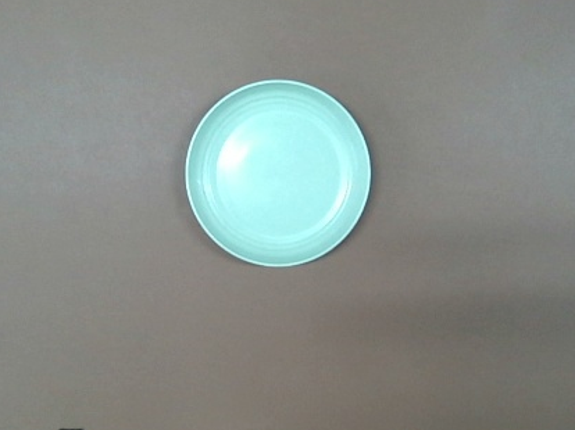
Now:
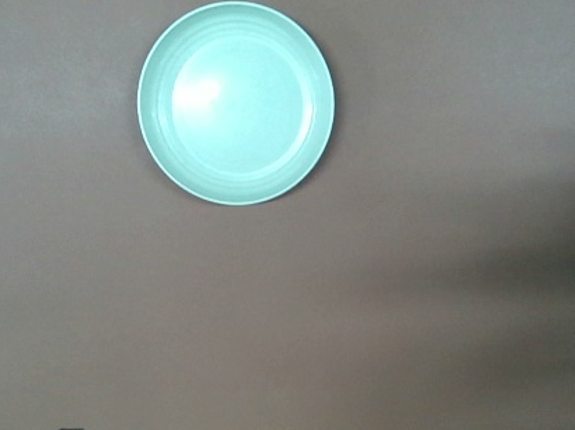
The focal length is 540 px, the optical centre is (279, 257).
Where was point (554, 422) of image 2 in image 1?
out of view
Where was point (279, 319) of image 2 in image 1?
[308, 377]
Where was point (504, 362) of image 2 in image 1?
[523, 424]
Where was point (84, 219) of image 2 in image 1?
[124, 275]
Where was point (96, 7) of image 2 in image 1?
[150, 79]
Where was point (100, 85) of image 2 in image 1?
[149, 149]
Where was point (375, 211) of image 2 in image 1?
[404, 276]
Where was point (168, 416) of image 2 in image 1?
out of view
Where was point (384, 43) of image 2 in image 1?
[416, 122]
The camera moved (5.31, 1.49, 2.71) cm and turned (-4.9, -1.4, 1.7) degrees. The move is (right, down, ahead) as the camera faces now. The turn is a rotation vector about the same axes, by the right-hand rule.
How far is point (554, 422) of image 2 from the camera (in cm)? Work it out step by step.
Match in image 1: out of view, so can't triangulate
Estimated depth ≈ 65.4 cm
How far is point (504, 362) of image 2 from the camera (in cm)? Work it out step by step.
Match in image 1: (523, 424)
Lens distortion: small
Without the rotation = (523, 424) rotated by (4.9, 1.4, -1.7) degrees = (538, 369)
Parallax in x = 538 - 504 = 34 px
Pixels from centre = 538 - 279 = 259 px
Depth = (focal length × move right - pixels from centre × move ahead) / parallax = (540 × 5.31 - 259 × 2.71) / 34 = (2867.4 - 701.89) / 34 = 2165.51 / 34 = 63.7 cm
